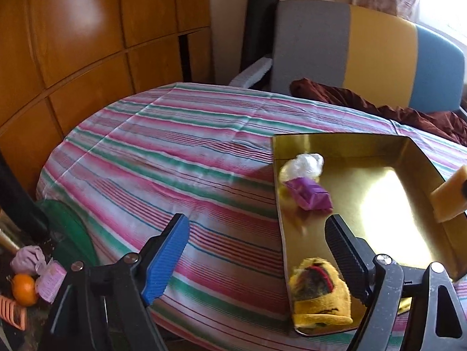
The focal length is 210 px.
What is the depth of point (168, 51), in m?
0.882
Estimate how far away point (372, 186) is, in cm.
29.4
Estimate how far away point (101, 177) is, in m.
0.309
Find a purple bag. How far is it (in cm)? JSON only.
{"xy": [309, 195], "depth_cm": 24.1}
